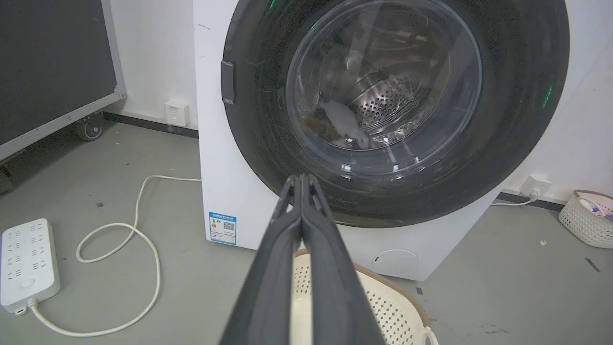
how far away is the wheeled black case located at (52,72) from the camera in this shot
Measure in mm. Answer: About 698 mm from the camera.
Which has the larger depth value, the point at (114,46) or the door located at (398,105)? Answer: The more distant is the point at (114,46).
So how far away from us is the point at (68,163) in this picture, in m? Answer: Estimated at 0.848 m.
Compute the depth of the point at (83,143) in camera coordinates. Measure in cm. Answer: Around 96.0 cm.
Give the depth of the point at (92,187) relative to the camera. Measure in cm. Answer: The depth is 76.6 cm.
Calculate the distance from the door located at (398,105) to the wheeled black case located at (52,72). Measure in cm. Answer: Around 102.5 cm, point to point.
